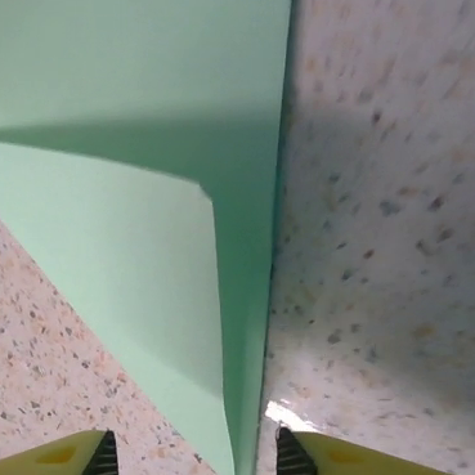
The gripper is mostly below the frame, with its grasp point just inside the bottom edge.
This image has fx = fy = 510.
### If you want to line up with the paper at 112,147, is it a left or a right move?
left

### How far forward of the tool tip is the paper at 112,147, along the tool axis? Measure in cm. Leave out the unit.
8.2

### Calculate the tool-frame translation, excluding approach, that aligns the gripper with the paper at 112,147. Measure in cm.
left 2.5 / up 3.8

